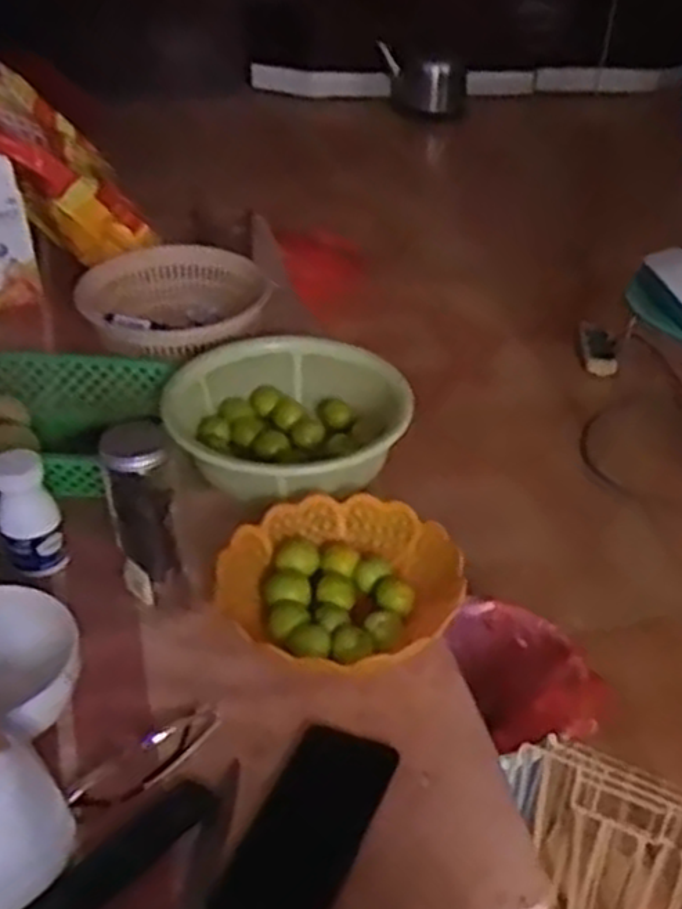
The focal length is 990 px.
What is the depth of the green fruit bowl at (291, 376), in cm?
101.2
